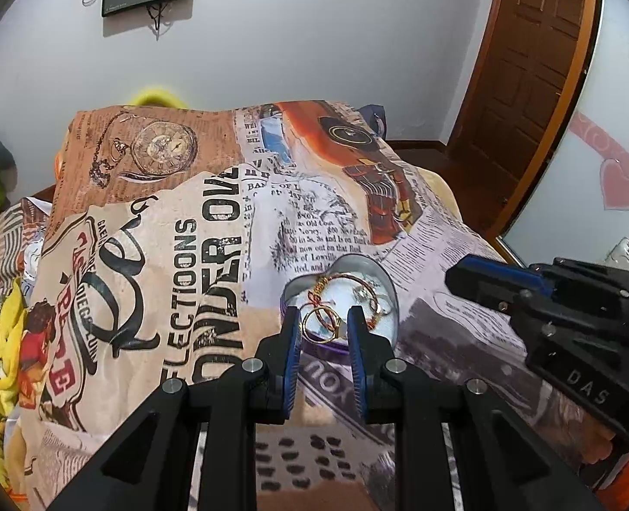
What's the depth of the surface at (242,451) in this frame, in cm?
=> About 4.7 centimeters from the camera.
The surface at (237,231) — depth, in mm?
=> Roughly 266 millimeters.
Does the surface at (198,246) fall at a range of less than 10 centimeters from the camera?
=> nope
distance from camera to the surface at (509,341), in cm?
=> It's about 21.3 centimeters away.
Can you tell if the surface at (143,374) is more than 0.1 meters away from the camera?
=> yep
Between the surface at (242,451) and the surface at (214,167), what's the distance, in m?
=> They're about 0.445 meters apart.
